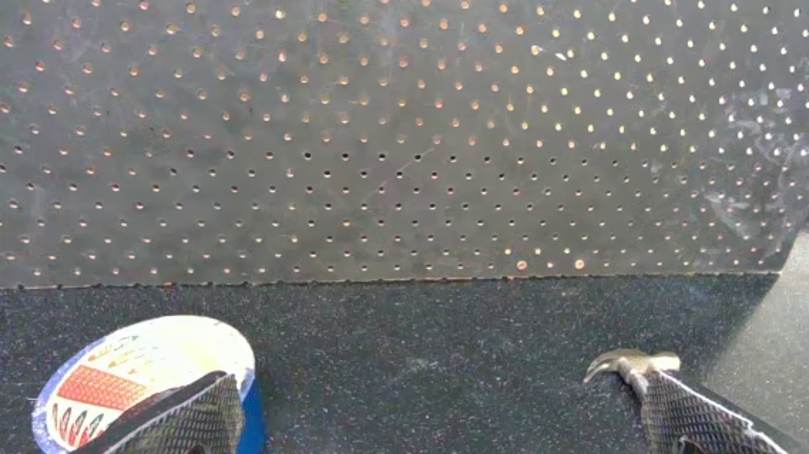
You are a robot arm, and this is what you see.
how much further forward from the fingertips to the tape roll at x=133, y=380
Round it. ~11 centimeters
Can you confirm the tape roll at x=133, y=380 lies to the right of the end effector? no
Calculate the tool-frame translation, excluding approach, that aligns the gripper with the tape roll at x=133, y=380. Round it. 17 centimeters to the left, 12 centimeters down
